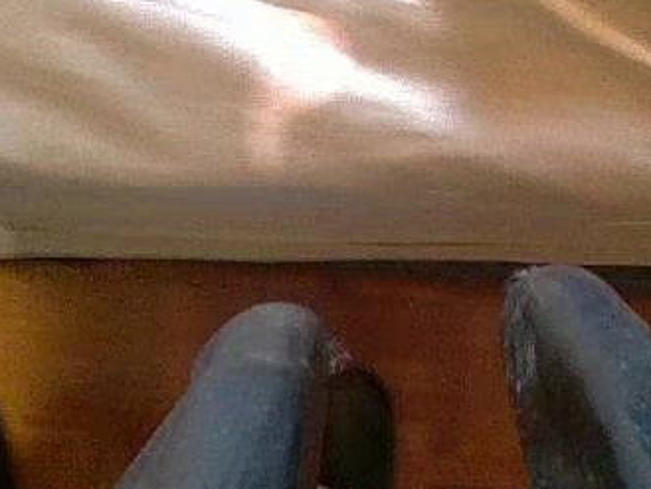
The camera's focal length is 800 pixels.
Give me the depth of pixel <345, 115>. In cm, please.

Roughly 26.0 cm

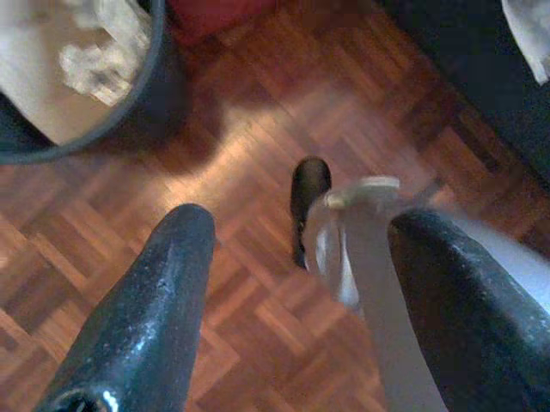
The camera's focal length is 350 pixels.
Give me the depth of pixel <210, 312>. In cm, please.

Roughly 66.1 cm

